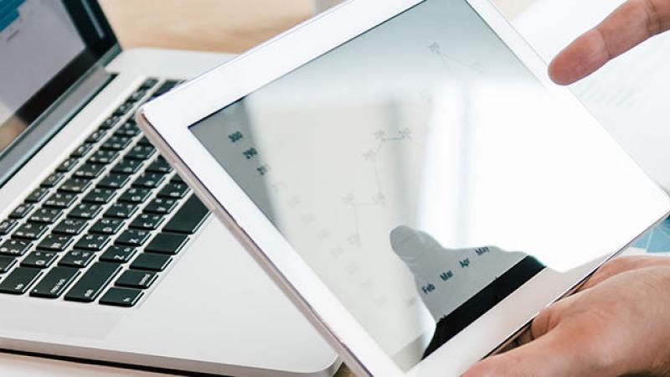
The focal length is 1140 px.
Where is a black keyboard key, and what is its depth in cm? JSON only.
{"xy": [93, 282], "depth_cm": 64.8}
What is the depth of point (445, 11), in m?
0.61
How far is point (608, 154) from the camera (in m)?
0.62
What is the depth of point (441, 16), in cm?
61.2
